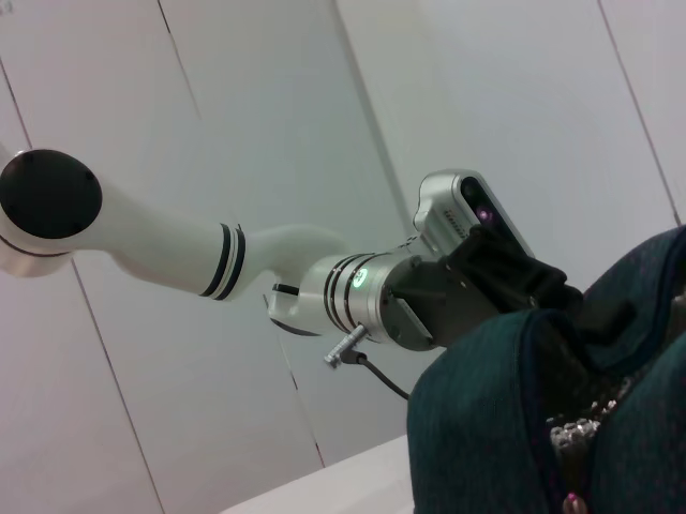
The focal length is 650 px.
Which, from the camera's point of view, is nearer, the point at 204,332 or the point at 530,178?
the point at 530,178

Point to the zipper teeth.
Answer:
(579, 434)

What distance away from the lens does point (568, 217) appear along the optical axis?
870mm

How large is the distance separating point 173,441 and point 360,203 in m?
0.658

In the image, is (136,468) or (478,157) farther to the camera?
(136,468)

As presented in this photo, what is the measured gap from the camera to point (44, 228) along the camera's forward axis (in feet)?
1.445

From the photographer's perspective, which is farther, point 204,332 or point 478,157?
point 204,332

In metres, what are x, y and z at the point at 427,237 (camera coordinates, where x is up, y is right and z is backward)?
(0.015, 0.054, -0.455)

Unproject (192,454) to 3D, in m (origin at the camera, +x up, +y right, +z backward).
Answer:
(-0.421, -0.339, -1.405)

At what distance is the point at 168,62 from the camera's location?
144.5cm

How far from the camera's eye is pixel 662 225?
0.722 meters

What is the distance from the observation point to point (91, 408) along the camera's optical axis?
1.397 m

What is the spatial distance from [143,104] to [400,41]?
0.611m

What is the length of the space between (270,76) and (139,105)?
294mm

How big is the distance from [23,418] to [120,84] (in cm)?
74.9

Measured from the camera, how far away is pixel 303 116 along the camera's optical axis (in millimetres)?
1460

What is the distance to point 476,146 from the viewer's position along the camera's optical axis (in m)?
1.030

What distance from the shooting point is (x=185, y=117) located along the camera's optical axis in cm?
144.4
